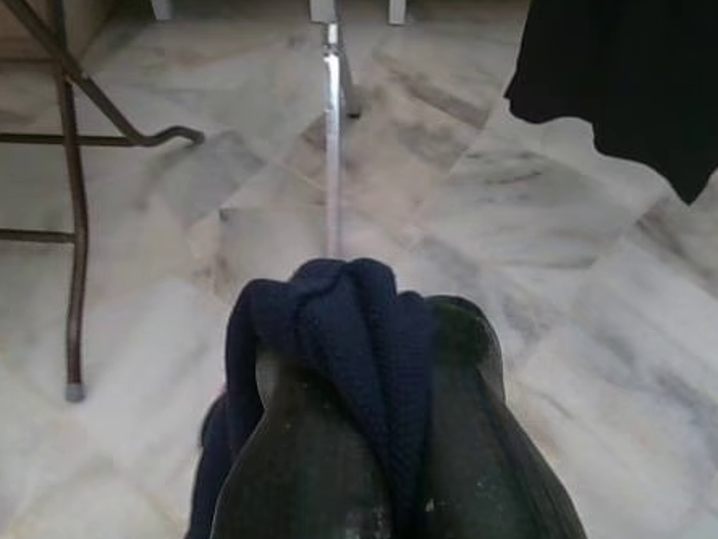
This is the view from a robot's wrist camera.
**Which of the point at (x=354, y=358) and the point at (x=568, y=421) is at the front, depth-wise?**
the point at (x=354, y=358)

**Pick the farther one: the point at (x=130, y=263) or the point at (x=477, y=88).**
the point at (x=477, y=88)

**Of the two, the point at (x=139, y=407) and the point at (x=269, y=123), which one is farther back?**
the point at (x=269, y=123)

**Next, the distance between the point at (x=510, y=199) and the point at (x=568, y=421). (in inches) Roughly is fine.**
approximately 17 inches

